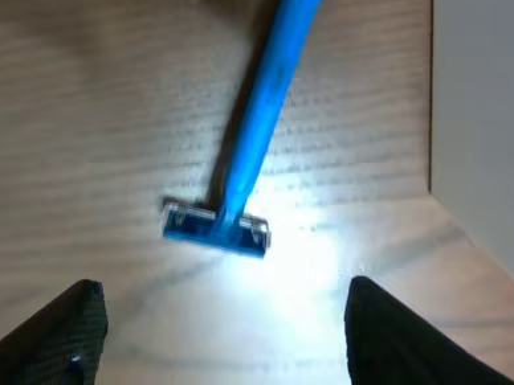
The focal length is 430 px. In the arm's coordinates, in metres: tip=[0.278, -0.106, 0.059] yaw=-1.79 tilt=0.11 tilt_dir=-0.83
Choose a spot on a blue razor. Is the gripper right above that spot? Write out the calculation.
Blue razor: pixel (224, 228)
Going straight down, the gripper lands at: (199, 171)
Offset right in the image ≈ 0.008 m
Offset up in the image ≈ -0.017 m
Image right, in the arm's axes = (cos(yaw), sin(yaw)) = (cos(-1.79), sin(-1.79)) = (-0.217, -0.976)
Image up, in the arm's axes = (-sin(yaw), cos(yaw)) = (0.976, -0.217)
Move = offset right * image right + offset up * image up = 0.008 * (-0.217, -0.976) + (-0.017) * (0.976, -0.217) = (-0.018, -0.004) m
Goal = tip + move = (0.278, -0.106) + (-0.018, -0.004) = (0.260, -0.110) m
Length of the move = sqrt((-0.018)^2 + (-0.004)^2) = 0.018 m
Lined up (within 0.02 m)? 0.018 < 0.02, so yes
